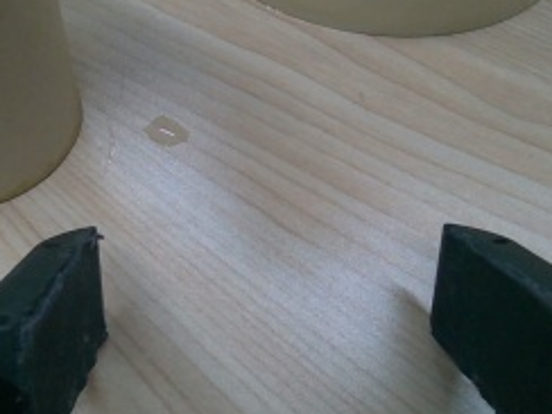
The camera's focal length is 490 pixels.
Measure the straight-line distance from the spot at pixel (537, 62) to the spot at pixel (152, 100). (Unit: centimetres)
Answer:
11.2
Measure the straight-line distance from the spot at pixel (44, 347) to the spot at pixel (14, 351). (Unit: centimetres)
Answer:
0.6
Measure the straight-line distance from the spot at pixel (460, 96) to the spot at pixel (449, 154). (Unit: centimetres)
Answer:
2.2
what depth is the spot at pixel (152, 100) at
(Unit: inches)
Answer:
5.3
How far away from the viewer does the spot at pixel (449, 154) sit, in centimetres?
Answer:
13.2
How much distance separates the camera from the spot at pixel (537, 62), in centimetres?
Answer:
15.3
